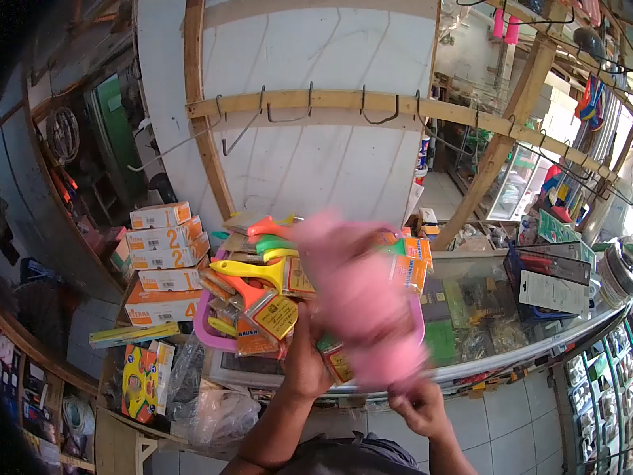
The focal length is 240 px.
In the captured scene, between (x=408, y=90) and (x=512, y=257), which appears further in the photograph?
(x=512, y=257)

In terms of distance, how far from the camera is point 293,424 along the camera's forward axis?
270 millimetres

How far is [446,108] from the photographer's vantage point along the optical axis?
40.1 cm

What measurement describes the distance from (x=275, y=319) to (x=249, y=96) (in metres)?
0.414

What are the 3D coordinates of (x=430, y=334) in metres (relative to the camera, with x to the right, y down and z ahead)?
(0.332, 0.289, 0.625)

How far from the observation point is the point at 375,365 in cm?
23.7

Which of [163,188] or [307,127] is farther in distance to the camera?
[163,188]

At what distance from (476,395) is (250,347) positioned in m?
1.386

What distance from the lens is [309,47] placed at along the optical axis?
1.241ft

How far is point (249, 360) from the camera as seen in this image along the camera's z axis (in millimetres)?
479

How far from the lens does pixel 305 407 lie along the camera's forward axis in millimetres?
261

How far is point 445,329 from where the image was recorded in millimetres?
628

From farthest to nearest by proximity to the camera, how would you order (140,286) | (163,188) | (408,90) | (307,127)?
(163,188)
(140,286)
(307,127)
(408,90)

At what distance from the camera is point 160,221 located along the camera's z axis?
1.888 ft

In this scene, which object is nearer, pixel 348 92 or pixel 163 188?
pixel 348 92

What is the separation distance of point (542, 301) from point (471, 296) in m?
0.316

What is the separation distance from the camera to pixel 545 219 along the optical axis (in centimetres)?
44.9

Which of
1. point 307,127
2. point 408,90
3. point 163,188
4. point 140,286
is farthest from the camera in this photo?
point 163,188

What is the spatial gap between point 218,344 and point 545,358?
157.7 cm

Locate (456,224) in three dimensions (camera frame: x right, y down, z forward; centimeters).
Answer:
(42.4, -4.1, 65.2)

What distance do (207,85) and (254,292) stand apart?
18.26 inches

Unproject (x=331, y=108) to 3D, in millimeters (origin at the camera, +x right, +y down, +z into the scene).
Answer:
(25, -265, 451)

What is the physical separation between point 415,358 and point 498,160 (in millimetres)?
558
